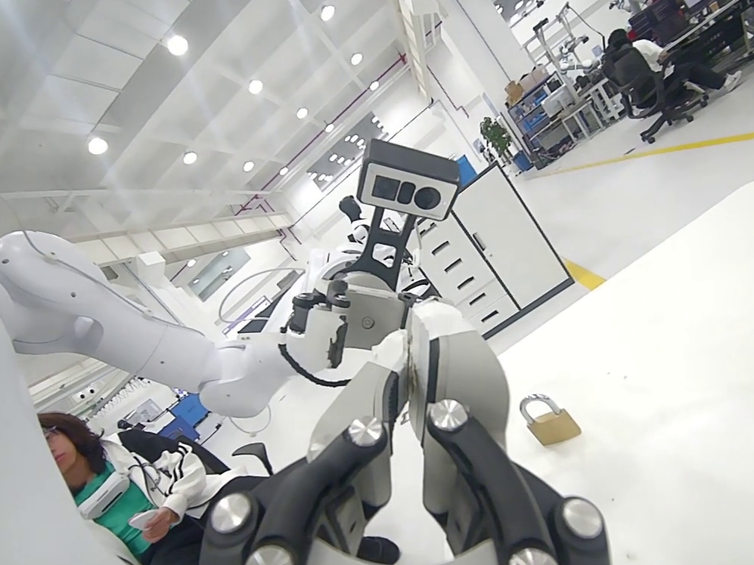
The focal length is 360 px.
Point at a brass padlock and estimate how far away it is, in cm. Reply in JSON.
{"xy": [550, 428], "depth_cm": 37.5}
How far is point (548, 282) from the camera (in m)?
1.989
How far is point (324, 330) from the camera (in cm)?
23.8
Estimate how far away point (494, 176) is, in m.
1.835
